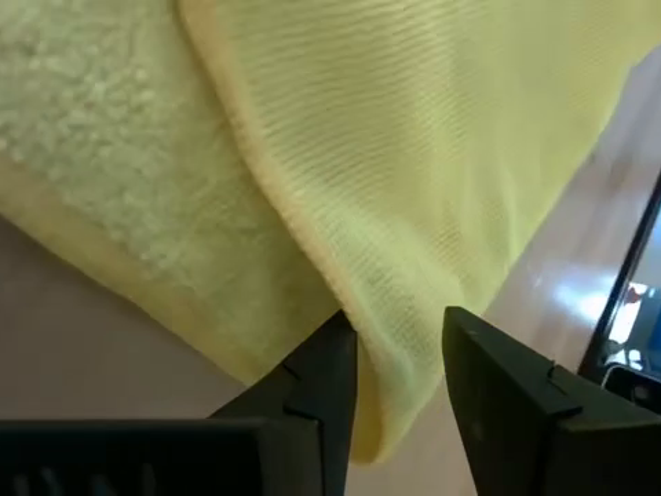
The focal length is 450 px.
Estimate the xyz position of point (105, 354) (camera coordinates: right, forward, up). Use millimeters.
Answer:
(-40, 81, -19)

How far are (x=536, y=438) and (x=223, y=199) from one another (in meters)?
0.063

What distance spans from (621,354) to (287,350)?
306 millimetres

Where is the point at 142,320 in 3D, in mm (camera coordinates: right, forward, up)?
(-35, 84, -13)

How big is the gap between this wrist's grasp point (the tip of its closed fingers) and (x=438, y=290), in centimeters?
2.0

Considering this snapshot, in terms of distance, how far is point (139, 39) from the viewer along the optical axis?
0.066 metres

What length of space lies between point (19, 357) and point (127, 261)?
2.3cm

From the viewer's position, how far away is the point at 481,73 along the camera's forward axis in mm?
130

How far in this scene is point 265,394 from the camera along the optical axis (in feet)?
0.211

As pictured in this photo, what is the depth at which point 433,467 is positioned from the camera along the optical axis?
0.173 metres

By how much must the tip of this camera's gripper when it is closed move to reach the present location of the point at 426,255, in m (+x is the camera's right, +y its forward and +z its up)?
(0.010, 0.010, 0.018)

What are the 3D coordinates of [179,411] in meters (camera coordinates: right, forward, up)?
(-0.031, 0.093, -0.034)

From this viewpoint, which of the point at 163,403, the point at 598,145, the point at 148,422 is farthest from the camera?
the point at 598,145

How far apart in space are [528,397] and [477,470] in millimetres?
29

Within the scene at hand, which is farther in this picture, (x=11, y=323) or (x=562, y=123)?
(x=562, y=123)

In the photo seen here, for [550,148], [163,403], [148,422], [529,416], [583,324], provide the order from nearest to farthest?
1. [148,422]
2. [529,416]
3. [163,403]
4. [550,148]
5. [583,324]

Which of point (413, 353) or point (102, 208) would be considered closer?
point (102, 208)

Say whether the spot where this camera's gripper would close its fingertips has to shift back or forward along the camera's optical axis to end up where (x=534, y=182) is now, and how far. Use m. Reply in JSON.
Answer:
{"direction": "forward", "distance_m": 0.058}

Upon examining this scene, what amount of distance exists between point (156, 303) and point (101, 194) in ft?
0.068

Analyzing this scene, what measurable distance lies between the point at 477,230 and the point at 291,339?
0.073 m

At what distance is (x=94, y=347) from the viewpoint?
0.079 meters

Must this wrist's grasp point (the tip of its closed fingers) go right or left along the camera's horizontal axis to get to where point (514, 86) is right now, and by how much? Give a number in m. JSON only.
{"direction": "right", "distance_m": 0.046}

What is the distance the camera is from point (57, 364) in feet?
0.249

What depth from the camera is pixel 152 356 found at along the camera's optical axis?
0.283 ft

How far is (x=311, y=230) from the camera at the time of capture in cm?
9.0

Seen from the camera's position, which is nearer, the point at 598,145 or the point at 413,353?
the point at 413,353

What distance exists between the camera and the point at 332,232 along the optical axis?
9.4 centimetres
